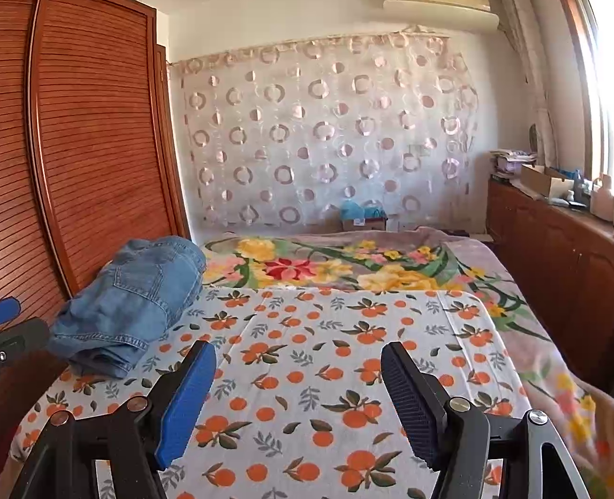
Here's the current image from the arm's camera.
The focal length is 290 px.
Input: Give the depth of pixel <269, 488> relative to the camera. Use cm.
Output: Approx. 21.4 centimetres
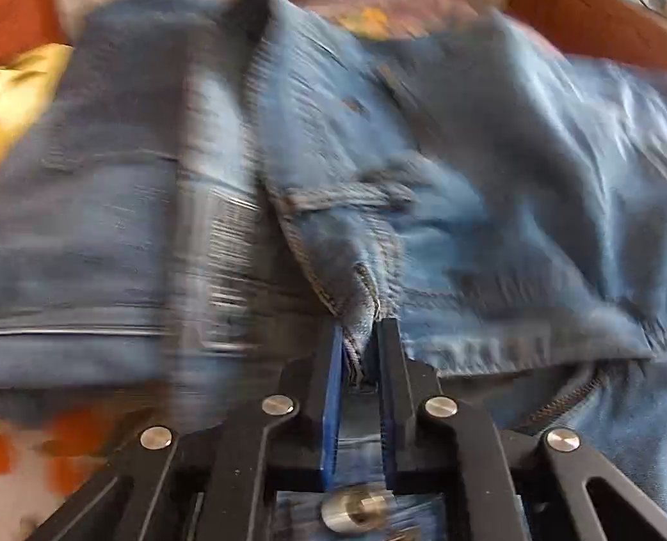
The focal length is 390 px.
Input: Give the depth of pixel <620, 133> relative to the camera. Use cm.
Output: Approx. 20.1 centimetres
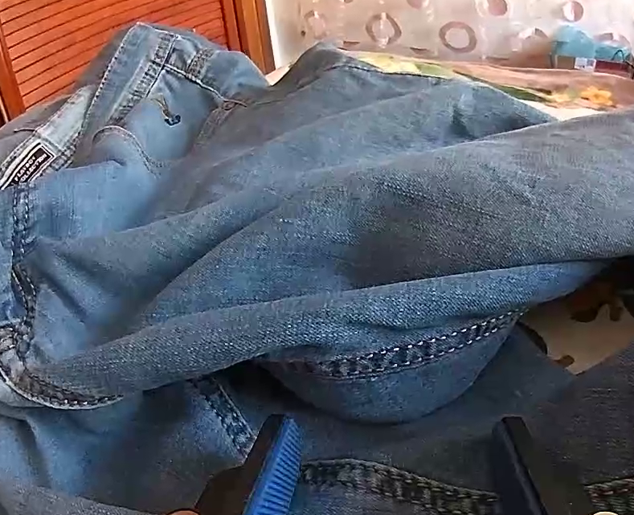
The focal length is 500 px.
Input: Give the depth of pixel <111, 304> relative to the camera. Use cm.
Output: Approx. 18.2 centimetres
